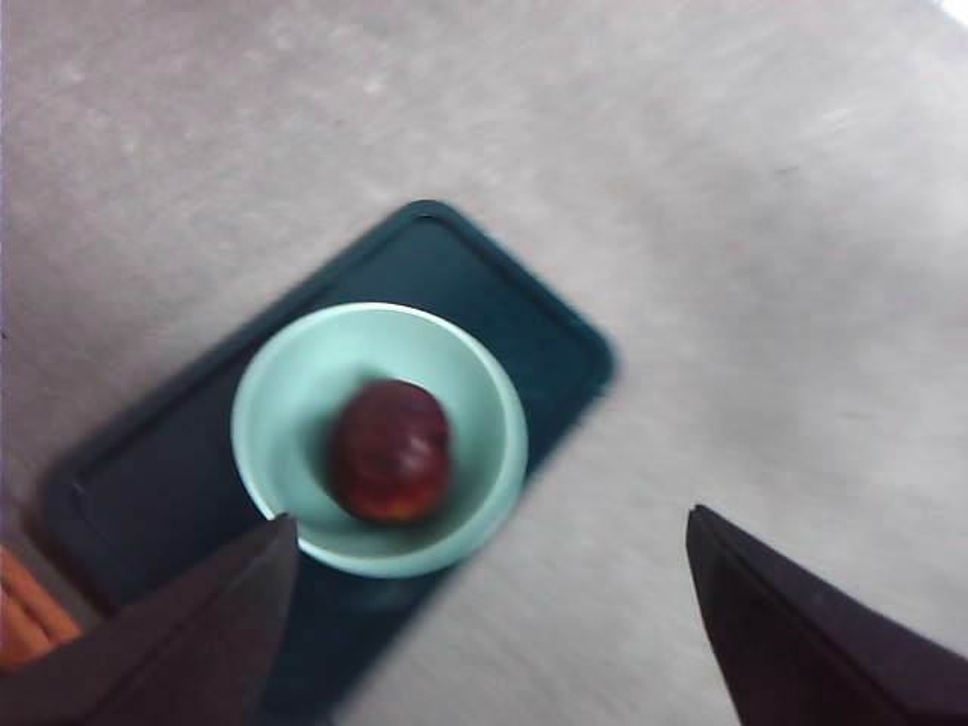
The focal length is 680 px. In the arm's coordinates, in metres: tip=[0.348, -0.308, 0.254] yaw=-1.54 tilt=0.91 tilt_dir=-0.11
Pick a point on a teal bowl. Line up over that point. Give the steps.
Teal bowl: pixel (338, 348)
Where the gripper would land: (410, 677)
Offset right in the image ≈ -0.047 m
Offset up in the image ≈ 0.141 m
Image right, in the arm's axes = (cos(yaw), sin(yaw)) = (cos(-1.54), sin(-1.54)) = (0.031, -1.000)
Image up, in the arm's axes = (-sin(yaw), cos(yaw)) = (1.000, 0.031)
Move = offset right × image right + offset up × image up = -0.047 × (0.031, -1.000) + 0.141 × (1.000, 0.031) = (0.140, 0.051) m
Goal = tip + move = (0.348, -0.308) + (0.140, 0.051) = (0.488, -0.257) m
Distance to move = √(0.140² + 0.051²) = 0.149 m
Lined up to begin with (within 0.02 m)? 0.149 ≥ 0.02, so no
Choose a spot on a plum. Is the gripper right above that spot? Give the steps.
Plum: pixel (387, 457)
Where the gripper would land: (410, 677)
Offset right in the image ≈ -0.018 m
Offset up in the image ≈ 0.084 m
Image right, in the arm's axes = (cos(yaw), sin(yaw)) = (cos(-1.54), sin(-1.54)) = (0.031, -1.000)
Image up, in the arm's axes = (-sin(yaw), cos(yaw)) = (1.000, 0.031)
Move = offset right × image right + offset up × image up = -0.018 × (0.031, -1.000) + 0.084 × (1.000, 0.031) = (0.083, 0.021) m
Goal = tip + move = (0.348, -0.308) + (0.083, 0.021) = (0.431, -0.287) m
Distance to move = √(0.083² + 0.021²) = 0.086 m
Lined up (within 0.02 m)? 0.086 ≥ 0.02, so no
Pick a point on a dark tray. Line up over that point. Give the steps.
Dark tray: pixel (153, 498)
Where the gripper would land: (410, 677)
Offset right in the image ≈ -0.122 m
Offset up in the image ≈ 0.071 m
Image right, in the arm's axes = (cos(yaw), sin(yaw)) = (cos(-1.54), sin(-1.54)) = (0.031, -1.000)
Image up, in the arm's axes = (-sin(yaw), cos(yaw)) = (1.000, 0.031)
Move = offset right × image right + offset up × image up = -0.122 × (0.031, -1.000) + 0.071 × (1.000, 0.031) = (0.067, 0.124) m
Goal = tip + move = (0.348, -0.308) + (0.067, 0.124) = (0.415, -0.184) m
Distance to move = √(0.067² + 0.124²) = 0.141 m
Lined up to begin with (within 0.02 m)? 0.141 ≥ 0.02, so no
